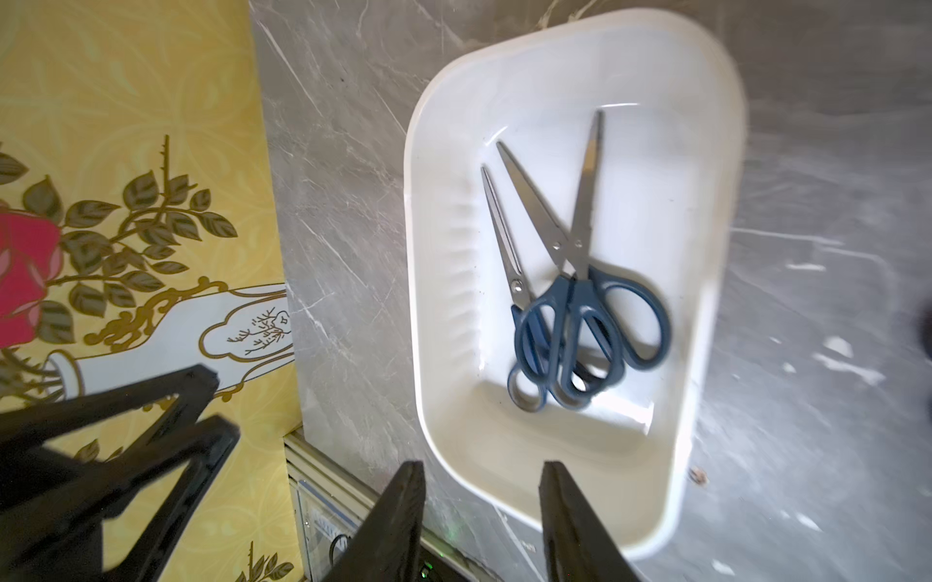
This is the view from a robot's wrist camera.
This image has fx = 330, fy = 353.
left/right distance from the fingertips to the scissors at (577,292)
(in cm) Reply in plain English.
Looks like 6.4 cm right.
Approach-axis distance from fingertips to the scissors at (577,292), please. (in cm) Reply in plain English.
About 12.2 cm.
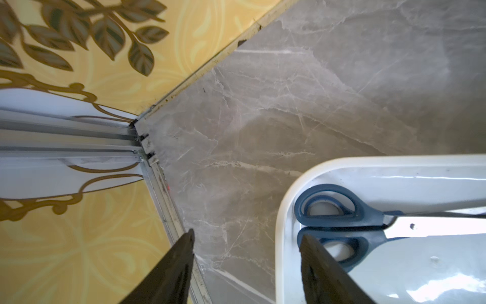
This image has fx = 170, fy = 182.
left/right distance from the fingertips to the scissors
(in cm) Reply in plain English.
Looks like 10.0 cm right.
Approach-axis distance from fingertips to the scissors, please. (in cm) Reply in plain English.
About 3.7 cm.
